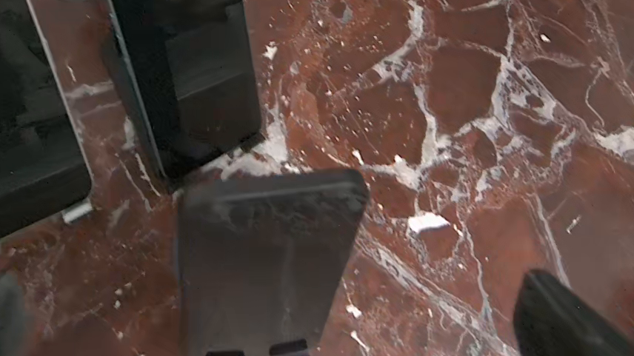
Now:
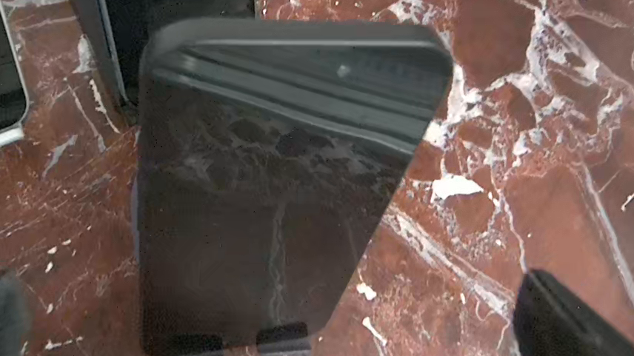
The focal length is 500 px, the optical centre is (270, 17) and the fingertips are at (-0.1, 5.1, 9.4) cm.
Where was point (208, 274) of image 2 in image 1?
[232, 301]
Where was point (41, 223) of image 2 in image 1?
[108, 271]
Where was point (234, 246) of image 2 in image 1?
[251, 278]
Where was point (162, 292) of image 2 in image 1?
[198, 317]
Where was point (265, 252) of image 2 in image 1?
[276, 283]
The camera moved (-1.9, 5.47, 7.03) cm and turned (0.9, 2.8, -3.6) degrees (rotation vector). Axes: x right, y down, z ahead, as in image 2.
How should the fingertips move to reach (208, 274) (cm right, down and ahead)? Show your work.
Match in image 1: (232, 301)
Lens distortion: small, but non-square pixels can throw off triangulation
Estimated depth ≈ 15.6 cm
Right of the camera ≈ -1.9 cm
Down from the camera ≈ 7.5 cm
Offset = (right, down, depth) - fingertips = (-1.9, 7.5, 15.6) - (-0.1, 5.1, 9.4) = (-1.8, 2.4, 6.2) cm
Would closing now pinch that exact spot? no
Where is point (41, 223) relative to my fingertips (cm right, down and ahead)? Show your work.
Match in image 1: (108, 271)
Lens distortion: small, but non-square pixels can throw off triangulation
Estimated depth ≈ 21.7 cm
Right of the camera ≈ -10.0 cm
Down from the camera ≈ 8.4 cm
Offset = (right, down, depth) - fingertips = (-10.0, 8.4, 21.7) - (-0.1, 5.1, 9.4) = (-9.9, 3.3, 12.3) cm
Would closing now pinch that exact spot? no
